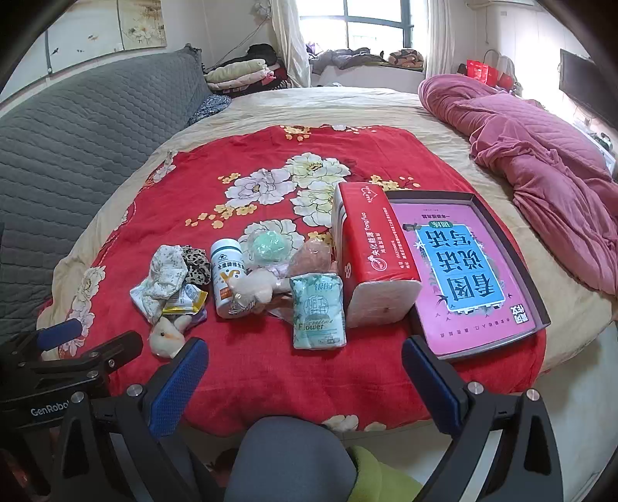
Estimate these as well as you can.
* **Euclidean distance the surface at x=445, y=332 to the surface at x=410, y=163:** 451 millimetres.
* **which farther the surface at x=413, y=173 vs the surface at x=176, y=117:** The surface at x=176, y=117.
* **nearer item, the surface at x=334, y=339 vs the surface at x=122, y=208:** The surface at x=334, y=339.
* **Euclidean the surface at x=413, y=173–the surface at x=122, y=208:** 808 millimetres.
